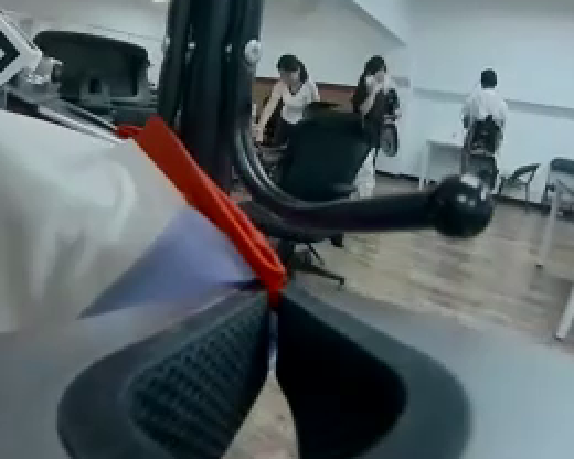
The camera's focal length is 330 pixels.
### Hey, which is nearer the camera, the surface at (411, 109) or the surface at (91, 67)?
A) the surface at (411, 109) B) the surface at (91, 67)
B

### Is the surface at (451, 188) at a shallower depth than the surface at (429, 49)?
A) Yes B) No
A

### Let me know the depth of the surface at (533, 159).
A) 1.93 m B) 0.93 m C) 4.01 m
C

